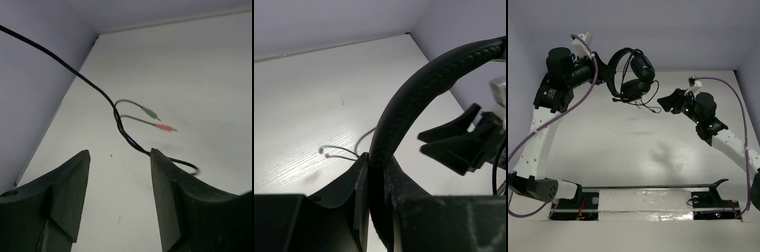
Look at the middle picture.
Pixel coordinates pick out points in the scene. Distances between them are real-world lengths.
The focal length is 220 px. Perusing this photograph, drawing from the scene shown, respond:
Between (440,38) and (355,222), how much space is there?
915 mm

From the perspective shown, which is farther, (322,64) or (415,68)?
(415,68)

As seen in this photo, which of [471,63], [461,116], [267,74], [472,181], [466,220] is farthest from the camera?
[472,181]

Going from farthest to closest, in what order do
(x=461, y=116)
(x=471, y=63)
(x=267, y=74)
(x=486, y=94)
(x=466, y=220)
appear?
(x=486, y=94) → (x=267, y=74) → (x=461, y=116) → (x=471, y=63) → (x=466, y=220)

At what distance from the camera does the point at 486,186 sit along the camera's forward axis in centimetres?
75.3

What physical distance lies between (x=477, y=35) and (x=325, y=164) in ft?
2.160

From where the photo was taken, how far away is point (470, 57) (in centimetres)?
10.2

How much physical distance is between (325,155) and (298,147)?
0.221 feet

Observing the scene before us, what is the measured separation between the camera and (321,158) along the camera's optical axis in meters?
0.553

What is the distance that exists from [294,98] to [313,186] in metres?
0.238

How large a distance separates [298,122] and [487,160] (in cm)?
44.4

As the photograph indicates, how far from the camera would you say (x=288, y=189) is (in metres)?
0.492

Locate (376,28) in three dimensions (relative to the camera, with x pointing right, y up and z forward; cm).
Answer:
(-1.1, 35.1, 80.5)

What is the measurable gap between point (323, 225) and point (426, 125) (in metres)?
0.728

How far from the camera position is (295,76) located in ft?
2.051

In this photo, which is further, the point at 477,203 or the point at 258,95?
the point at 258,95

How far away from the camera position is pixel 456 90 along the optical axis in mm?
886

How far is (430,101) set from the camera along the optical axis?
0.109 m

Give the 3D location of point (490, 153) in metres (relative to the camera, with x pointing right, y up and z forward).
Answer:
(0.174, -0.044, 0.338)

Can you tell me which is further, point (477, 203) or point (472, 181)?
point (472, 181)

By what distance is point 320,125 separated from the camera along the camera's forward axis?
590 millimetres

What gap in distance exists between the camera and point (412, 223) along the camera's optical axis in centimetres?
3.1

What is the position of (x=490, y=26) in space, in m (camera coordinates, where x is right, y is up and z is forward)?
(0.362, 0.326, 0.716)
